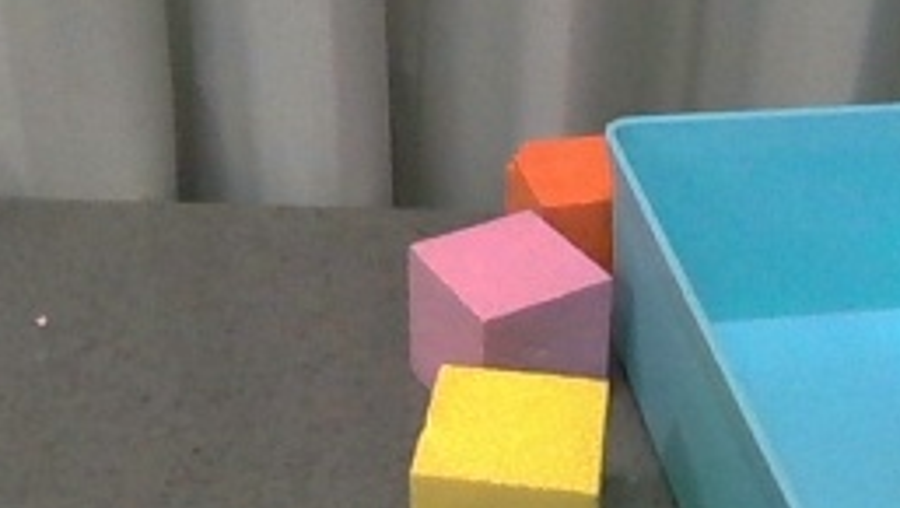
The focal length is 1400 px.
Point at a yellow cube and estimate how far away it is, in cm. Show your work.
Position in the image: (506, 478)
Opposite edges: (413, 490), (598, 505)
Span in the image = √((598 - 413)² + (505 - 490)²) = 186 px
Real span ≈ 5.8 cm
Distance = focal length · real span / span in the image = 1400 · 5.8 / 186 = 43.7 cm
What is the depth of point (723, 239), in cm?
60.1
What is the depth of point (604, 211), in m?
0.598
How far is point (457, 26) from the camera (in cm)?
71.1
